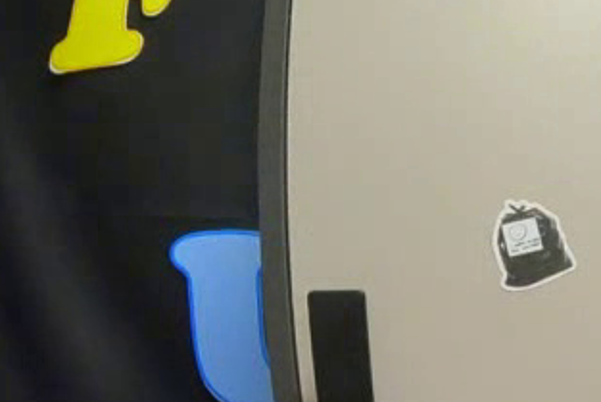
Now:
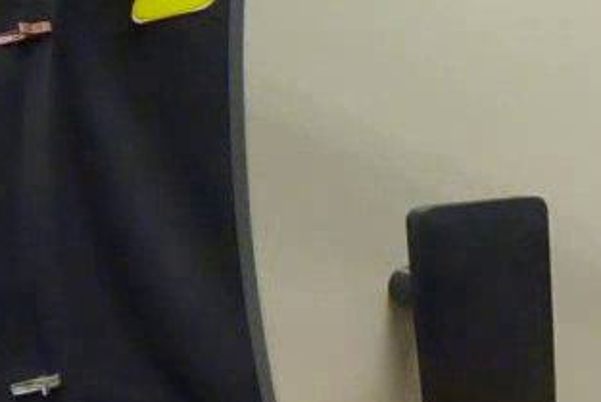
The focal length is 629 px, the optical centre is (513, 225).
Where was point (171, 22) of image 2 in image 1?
[92, 74]
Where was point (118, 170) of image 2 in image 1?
[20, 215]
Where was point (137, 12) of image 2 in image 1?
[55, 61]
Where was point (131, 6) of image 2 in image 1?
[49, 53]
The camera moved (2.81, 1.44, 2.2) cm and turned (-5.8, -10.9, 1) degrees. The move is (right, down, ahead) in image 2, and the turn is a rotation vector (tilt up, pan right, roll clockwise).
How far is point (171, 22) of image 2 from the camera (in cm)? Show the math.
Match in image 1: (92, 74)
Lens distortion: too large to triangulate
Depth ≈ 91.5 cm
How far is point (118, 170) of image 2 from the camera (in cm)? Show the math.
Match in image 1: (20, 215)
Lens distortion: too large to triangulate
Depth ≈ 95.2 cm
